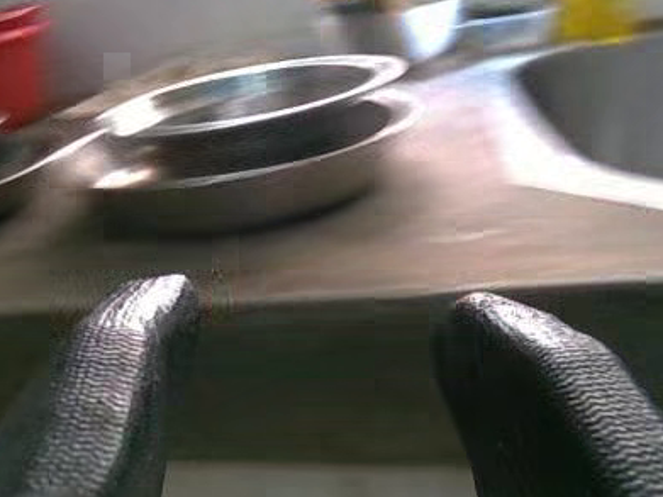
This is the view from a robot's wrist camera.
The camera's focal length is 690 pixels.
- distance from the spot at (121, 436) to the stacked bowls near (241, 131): 24.2 cm
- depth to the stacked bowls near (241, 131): 29.3 cm
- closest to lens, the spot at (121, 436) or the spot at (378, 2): The spot at (121, 436)
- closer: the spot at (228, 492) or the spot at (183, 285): The spot at (183, 285)
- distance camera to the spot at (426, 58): 66.4 cm
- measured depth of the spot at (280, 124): 29.7 cm
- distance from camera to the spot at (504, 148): 38.0 cm
